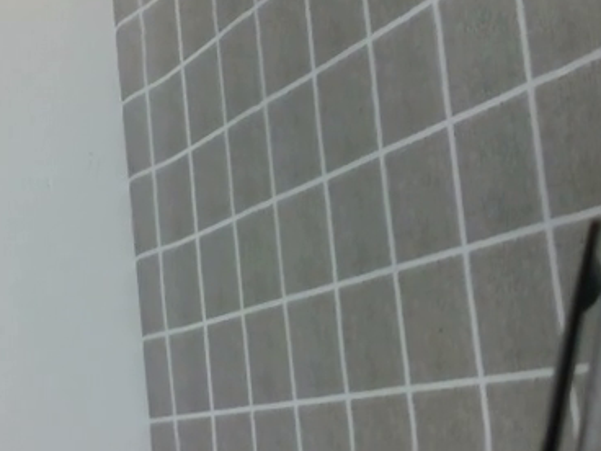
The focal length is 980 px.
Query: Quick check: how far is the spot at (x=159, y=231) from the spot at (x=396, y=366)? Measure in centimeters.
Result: Around 17.0 cm
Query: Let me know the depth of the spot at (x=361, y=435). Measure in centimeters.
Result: Around 33.3 cm
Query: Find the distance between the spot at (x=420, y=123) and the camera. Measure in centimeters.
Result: Around 31.9 cm
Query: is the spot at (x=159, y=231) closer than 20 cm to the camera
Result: No
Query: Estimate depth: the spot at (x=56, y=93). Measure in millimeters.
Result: Around 469 mm
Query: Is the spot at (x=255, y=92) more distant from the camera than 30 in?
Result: No
